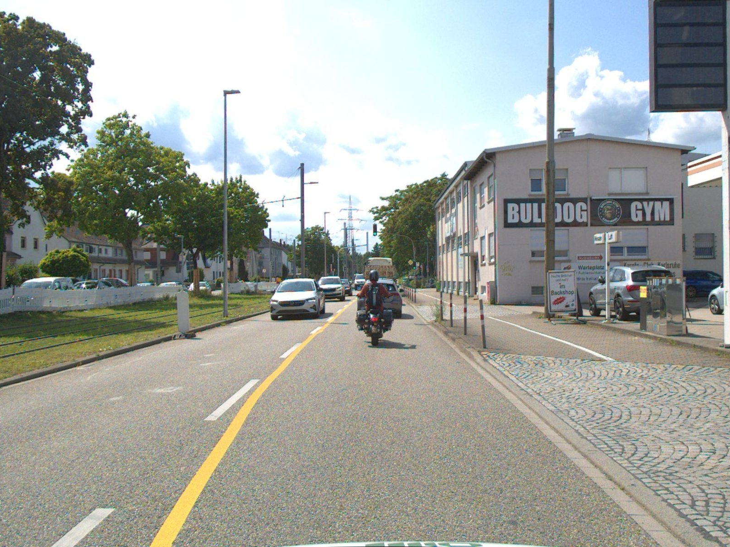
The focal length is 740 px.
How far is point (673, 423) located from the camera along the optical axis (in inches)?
290

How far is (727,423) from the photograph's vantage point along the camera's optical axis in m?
7.22

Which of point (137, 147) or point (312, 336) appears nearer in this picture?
point (312, 336)

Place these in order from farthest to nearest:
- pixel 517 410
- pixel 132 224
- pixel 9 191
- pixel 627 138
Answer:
pixel 132 224
pixel 627 138
pixel 9 191
pixel 517 410

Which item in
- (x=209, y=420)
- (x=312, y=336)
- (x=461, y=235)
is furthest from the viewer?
(x=461, y=235)

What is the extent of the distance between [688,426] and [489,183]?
33.8 meters

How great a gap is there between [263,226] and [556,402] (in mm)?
69895

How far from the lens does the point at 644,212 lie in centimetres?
3673

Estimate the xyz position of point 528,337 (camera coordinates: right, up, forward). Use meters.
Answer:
(3.74, -1.39, 16.76)

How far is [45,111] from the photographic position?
2929 cm

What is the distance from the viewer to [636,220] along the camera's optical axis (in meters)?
37.1

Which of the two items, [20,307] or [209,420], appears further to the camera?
[20,307]

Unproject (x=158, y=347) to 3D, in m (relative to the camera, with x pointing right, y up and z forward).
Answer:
(-4.70, -1.59, 16.90)

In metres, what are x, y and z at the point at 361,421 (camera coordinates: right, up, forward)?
(-0.04, -1.47, 7.65)

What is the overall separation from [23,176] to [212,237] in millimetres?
30708

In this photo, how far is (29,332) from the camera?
22752 millimetres

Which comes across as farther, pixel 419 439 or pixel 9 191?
pixel 9 191

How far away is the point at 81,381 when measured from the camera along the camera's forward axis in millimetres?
10908

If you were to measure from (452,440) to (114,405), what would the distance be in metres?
4.14

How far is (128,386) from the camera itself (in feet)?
33.8

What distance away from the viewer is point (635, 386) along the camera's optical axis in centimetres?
960

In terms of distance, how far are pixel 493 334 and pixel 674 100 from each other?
687cm

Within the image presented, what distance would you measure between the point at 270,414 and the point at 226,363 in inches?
192
